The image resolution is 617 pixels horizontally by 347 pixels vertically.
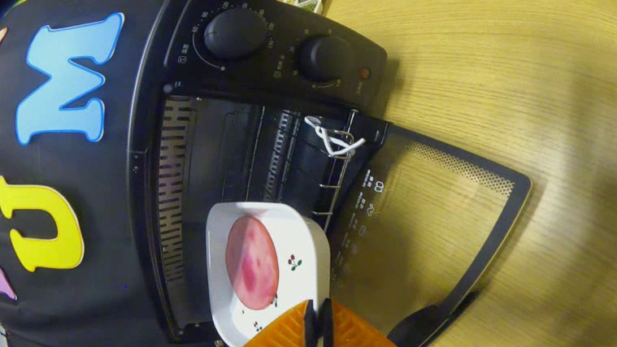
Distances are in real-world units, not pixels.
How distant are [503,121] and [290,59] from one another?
14.1 centimetres

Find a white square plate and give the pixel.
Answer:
[301,245]

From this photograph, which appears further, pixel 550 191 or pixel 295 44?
pixel 295 44

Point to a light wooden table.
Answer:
(546, 102)

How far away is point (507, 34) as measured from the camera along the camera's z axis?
0.120 metres

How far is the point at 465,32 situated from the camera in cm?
14.8

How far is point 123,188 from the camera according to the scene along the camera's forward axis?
1.686ft

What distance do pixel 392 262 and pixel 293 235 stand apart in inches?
3.37

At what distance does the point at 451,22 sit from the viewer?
6.15 inches

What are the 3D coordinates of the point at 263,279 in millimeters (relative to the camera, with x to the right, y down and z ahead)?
(-35, 91, 185)

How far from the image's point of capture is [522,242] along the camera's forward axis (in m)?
0.115

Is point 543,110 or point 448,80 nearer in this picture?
point 543,110

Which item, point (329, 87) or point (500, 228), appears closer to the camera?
point (500, 228)

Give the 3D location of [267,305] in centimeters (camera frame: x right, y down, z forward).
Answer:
(-3.4, 11.5, 17.9)

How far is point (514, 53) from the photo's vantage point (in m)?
0.119

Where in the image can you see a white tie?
(330, 143)

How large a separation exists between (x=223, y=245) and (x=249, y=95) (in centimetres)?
15.6

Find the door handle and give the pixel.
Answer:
(424,325)

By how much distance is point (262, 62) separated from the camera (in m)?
0.148

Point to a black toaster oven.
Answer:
(270, 74)

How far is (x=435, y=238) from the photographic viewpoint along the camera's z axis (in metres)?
0.162

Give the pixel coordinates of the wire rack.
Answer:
(332, 180)

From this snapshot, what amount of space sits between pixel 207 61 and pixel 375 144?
11.9 cm
